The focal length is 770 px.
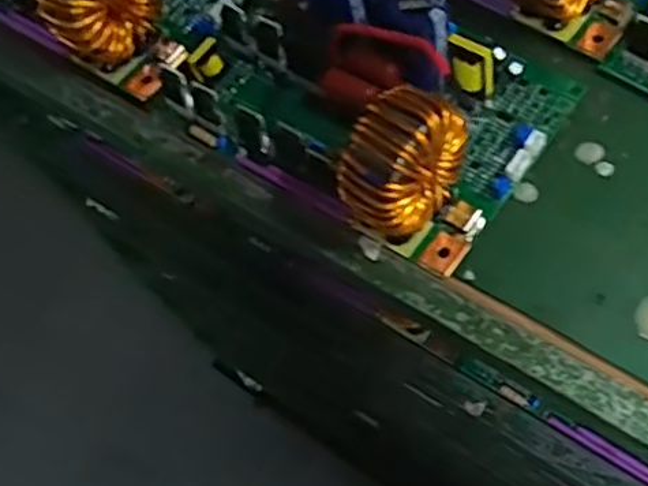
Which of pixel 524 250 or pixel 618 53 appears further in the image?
pixel 618 53

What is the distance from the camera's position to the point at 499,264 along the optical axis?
14.66 inches

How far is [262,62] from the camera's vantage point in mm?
461

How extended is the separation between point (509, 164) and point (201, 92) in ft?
0.54

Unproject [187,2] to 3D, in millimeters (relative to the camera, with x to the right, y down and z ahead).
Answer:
(-77, -142, 499)

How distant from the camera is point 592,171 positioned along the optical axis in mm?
387

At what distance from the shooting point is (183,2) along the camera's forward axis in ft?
1.64

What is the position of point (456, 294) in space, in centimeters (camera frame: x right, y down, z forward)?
(6.4, 2.5, 36.1)

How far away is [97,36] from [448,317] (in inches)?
9.71

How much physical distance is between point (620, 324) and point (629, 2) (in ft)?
0.64

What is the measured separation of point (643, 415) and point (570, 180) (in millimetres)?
132

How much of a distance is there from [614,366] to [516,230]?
0.09m

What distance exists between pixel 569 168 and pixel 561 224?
0.03 metres

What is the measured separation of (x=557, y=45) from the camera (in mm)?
428

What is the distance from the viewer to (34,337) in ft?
4.51

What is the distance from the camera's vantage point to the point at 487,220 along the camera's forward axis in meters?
0.38

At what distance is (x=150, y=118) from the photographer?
1.491ft

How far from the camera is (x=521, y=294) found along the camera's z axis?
14.20 inches

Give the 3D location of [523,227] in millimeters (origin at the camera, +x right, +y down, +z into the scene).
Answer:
(102, -8, 382)
